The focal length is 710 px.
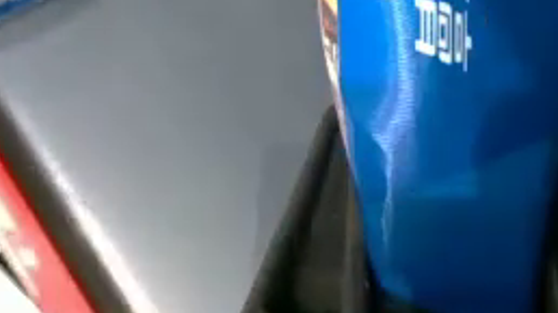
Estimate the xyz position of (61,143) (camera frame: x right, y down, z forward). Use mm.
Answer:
(-62, -4, 218)

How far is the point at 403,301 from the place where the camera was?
78 millimetres

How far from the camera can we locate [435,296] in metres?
0.08

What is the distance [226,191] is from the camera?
210mm

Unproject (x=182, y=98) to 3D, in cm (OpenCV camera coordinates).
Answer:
(-2.7, -1.7, 21.5)

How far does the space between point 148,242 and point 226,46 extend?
0.206ft

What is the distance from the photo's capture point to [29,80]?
0.22 meters

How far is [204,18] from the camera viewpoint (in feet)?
0.73

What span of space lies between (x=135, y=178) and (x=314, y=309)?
0.14 meters

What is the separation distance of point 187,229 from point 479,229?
145 mm

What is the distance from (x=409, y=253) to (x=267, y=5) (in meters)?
0.16

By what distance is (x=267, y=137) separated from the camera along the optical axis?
213 mm

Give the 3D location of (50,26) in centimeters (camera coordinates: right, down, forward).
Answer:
(-6.7, -3.9, 22.1)

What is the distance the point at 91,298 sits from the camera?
8.60 inches

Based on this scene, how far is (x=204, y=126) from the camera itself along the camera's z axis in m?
0.21

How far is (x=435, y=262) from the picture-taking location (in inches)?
2.97
